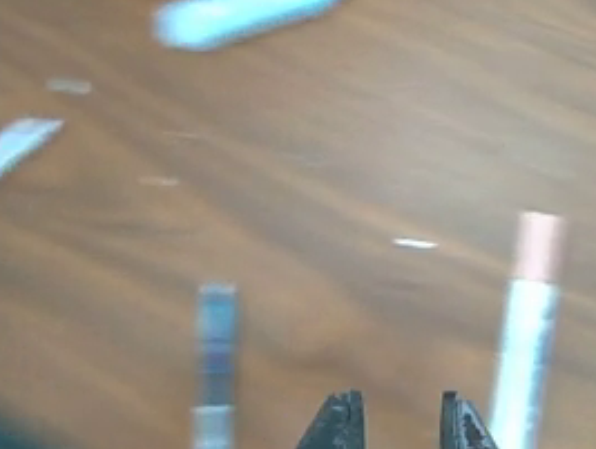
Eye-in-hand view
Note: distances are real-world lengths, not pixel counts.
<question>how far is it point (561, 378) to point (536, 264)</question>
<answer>It's about 0.050 metres.</answer>
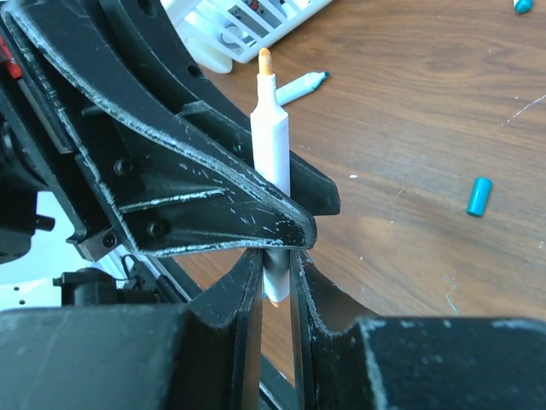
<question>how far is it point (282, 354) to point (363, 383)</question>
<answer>It's about 0.362 metres.</answer>
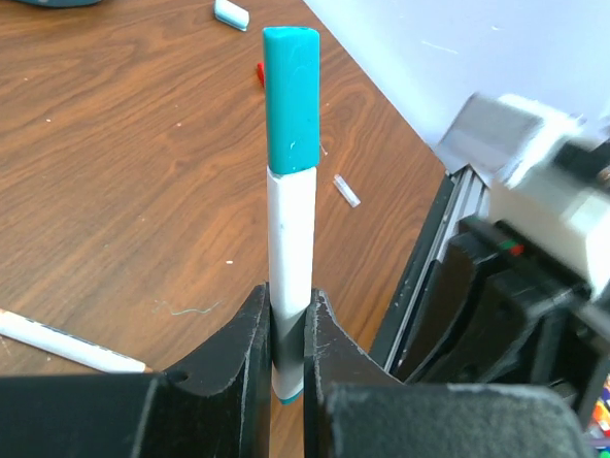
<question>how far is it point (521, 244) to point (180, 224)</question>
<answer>It's about 0.256 metres.</answer>
